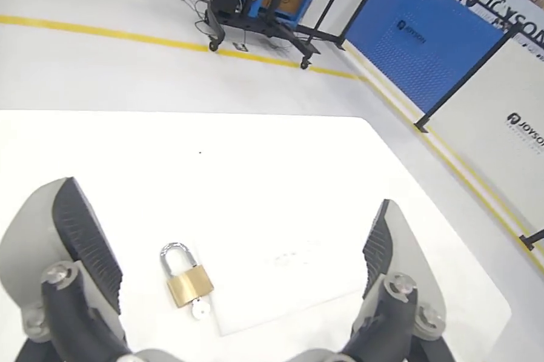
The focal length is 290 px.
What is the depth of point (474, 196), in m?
2.492
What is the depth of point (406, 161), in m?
2.292
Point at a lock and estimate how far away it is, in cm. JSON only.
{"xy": [187, 286], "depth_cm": 32.6}
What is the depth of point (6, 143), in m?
0.339
